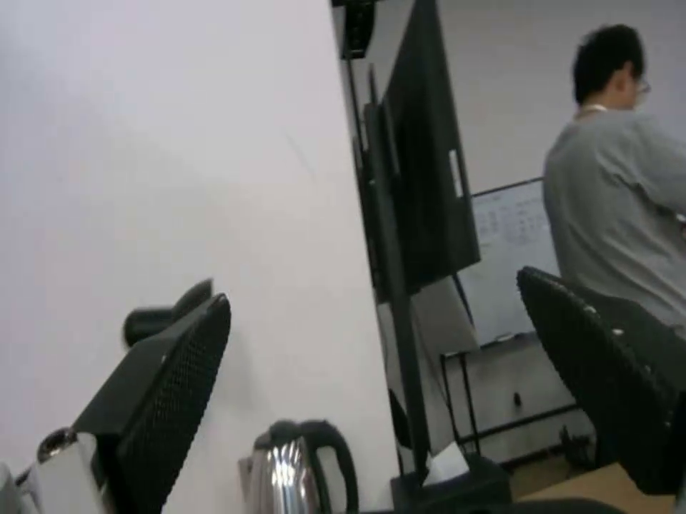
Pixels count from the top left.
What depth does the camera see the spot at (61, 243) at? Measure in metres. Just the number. 0.65
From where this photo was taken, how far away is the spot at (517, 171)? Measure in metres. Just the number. 2.96
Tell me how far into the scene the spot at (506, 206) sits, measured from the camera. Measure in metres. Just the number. 2.87
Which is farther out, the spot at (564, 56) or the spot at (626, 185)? spot at (564, 56)
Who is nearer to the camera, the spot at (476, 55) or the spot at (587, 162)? spot at (587, 162)
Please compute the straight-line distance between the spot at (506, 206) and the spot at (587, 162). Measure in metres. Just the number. 1.82
